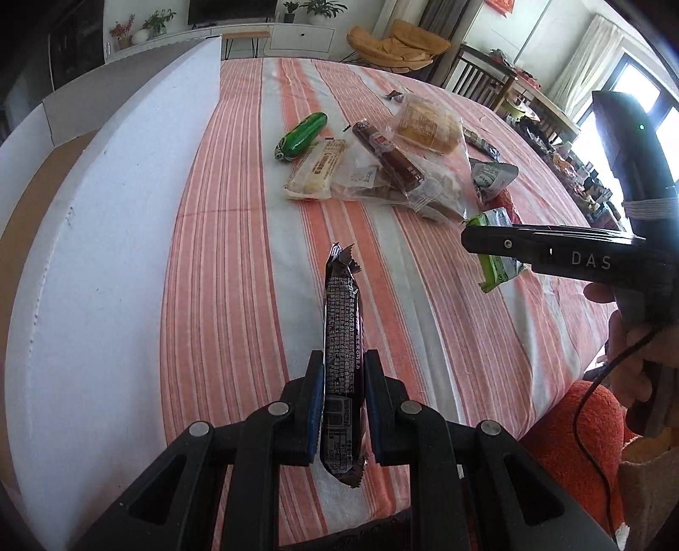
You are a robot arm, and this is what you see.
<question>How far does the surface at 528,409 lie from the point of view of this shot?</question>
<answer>16.0 cm</answer>
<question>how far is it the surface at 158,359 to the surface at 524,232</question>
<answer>21.6 cm</answer>
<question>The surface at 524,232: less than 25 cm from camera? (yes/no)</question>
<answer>Yes</answer>
